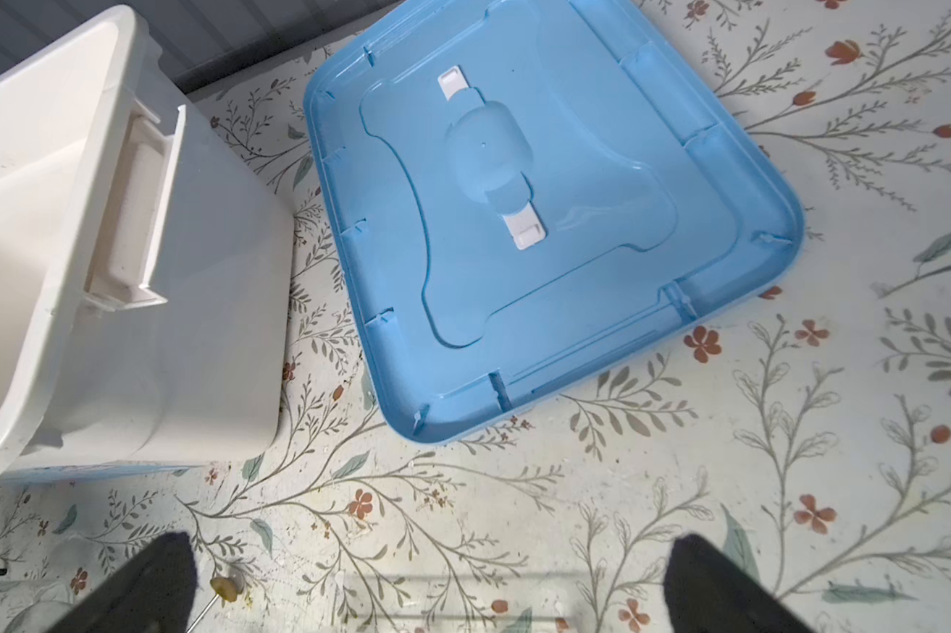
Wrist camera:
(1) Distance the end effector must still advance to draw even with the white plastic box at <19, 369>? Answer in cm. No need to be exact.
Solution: Roughly 9 cm.
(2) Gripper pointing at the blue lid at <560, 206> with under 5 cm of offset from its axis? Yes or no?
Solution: No.
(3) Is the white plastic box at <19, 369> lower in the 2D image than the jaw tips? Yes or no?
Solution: No.
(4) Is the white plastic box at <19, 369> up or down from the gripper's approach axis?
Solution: Down.
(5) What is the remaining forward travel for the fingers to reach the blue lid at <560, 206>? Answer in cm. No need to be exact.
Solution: Roughly 23 cm.
